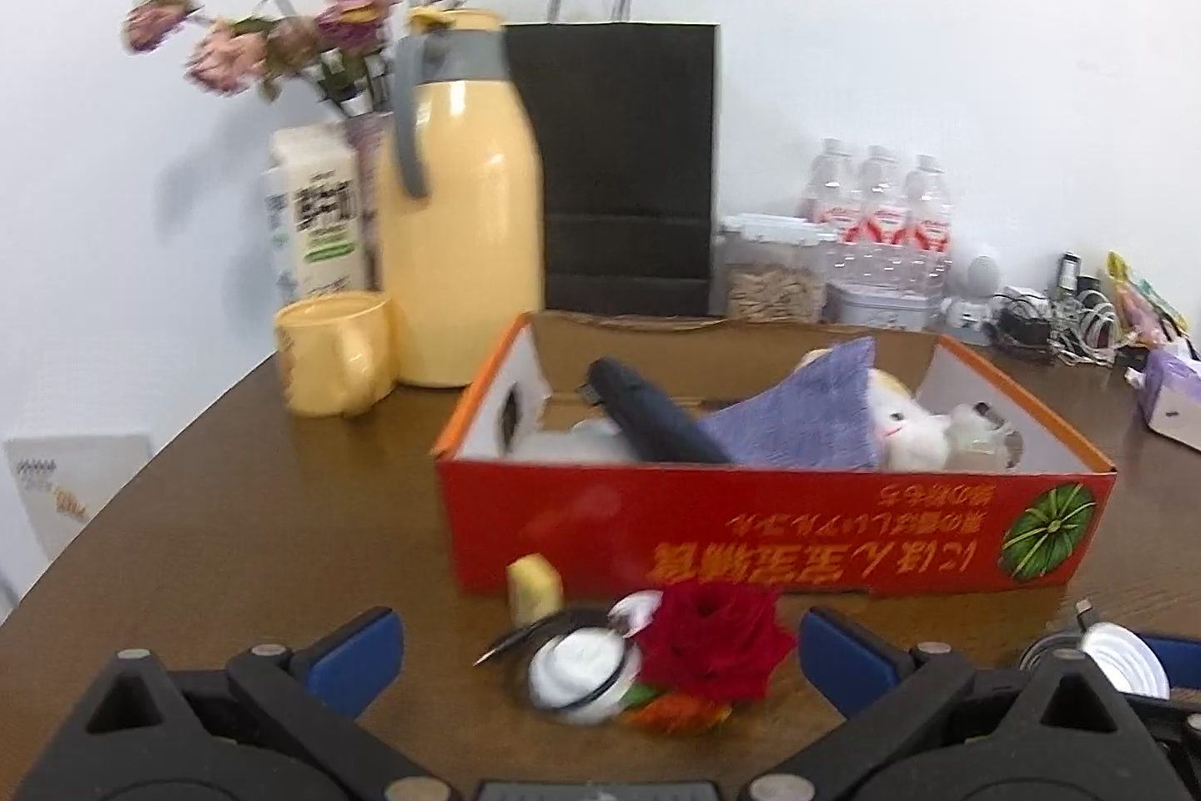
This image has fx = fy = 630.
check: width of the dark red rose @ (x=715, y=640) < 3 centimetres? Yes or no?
No.
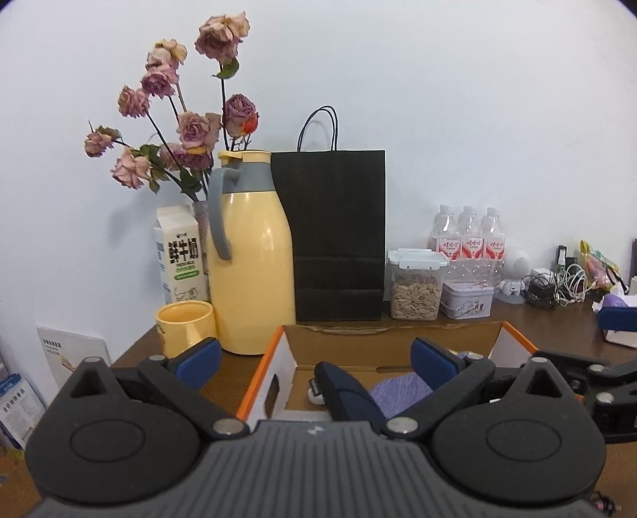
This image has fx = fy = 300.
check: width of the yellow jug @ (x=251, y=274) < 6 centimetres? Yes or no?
No.
